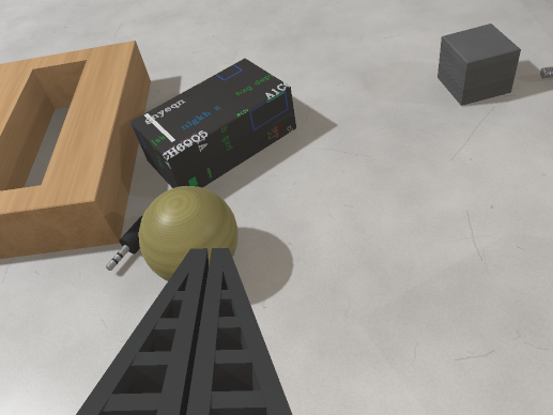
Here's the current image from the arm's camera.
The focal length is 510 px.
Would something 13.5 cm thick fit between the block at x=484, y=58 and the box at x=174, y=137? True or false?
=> False.
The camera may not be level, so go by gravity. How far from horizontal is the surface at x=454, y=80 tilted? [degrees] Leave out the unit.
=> 90
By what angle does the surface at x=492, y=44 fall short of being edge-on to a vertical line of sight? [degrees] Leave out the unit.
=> 90
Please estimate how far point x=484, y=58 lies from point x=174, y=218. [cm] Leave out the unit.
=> 17.8
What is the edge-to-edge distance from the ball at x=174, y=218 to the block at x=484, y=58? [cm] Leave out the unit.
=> 14.4
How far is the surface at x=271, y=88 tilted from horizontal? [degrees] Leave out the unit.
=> 1
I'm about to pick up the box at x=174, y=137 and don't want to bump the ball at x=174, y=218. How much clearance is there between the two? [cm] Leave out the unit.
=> 2.1
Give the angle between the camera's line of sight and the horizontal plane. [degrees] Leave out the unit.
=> 49
